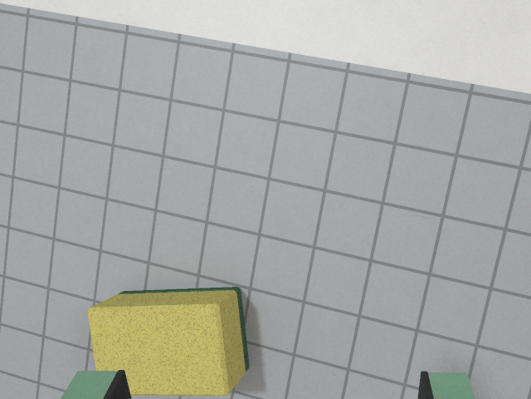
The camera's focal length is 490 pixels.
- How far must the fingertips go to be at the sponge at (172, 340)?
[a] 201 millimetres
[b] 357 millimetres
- [a] 201 millimetres
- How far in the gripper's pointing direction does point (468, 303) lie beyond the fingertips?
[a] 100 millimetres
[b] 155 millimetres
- [b] 155 millimetres
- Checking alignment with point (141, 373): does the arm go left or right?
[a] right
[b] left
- [b] left
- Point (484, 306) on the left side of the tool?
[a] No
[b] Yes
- [a] No
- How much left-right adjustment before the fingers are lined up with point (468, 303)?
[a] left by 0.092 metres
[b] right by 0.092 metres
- [b] right by 0.092 metres
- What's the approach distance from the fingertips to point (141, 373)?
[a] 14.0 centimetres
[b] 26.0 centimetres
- [a] 14.0 centimetres
